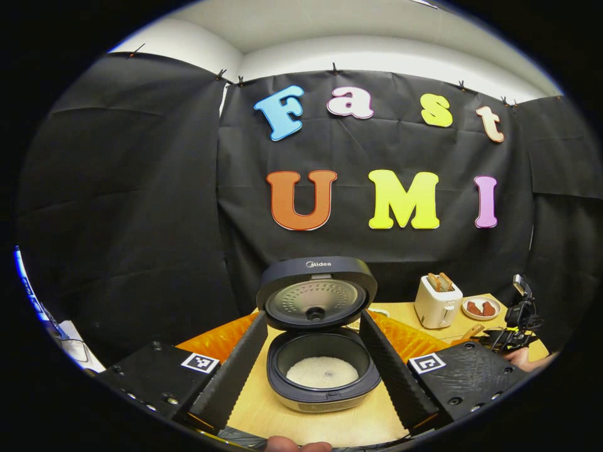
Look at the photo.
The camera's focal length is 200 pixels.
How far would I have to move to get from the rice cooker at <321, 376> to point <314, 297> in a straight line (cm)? 24.6 cm or so.
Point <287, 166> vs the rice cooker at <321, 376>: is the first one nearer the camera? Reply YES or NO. NO.
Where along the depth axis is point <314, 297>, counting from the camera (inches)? 13.6 in, roughly.
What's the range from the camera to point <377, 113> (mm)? Depth: 784 mm.
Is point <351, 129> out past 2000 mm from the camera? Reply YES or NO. NO.
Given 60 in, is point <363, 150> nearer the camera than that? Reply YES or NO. YES.
